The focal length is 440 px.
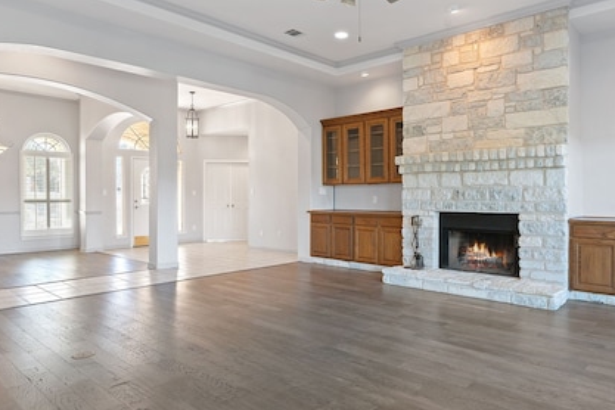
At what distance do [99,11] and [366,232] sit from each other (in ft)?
15.4

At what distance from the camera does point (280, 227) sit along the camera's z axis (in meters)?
9.89

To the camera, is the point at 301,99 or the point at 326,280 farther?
the point at 301,99

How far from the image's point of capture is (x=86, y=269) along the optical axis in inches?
306

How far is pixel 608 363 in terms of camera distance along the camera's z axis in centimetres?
298

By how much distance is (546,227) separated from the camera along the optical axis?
491cm

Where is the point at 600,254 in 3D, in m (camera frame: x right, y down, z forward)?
(3.32, 0.56, 4.62)

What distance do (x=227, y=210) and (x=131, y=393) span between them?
922 centimetres

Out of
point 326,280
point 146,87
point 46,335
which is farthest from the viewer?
point 146,87

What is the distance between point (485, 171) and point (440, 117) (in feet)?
3.45

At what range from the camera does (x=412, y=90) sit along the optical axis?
20.6ft

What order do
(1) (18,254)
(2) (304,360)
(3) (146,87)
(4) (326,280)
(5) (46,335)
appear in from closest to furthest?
(2) (304,360) < (5) (46,335) < (4) (326,280) < (3) (146,87) < (1) (18,254)

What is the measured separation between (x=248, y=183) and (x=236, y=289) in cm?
603

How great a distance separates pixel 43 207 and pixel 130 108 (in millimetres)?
4437

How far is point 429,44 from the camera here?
604 cm

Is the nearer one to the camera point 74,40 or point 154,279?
point 74,40

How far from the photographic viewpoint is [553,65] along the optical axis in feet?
15.8

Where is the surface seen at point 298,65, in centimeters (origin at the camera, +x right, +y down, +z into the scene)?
(-11, -222, 709)

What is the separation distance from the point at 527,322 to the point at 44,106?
10386 mm

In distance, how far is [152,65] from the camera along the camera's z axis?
6.02 metres

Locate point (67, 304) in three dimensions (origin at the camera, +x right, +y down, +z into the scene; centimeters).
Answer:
(-265, 112, 528)

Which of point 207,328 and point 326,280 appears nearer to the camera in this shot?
point 207,328

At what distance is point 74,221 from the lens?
422 inches
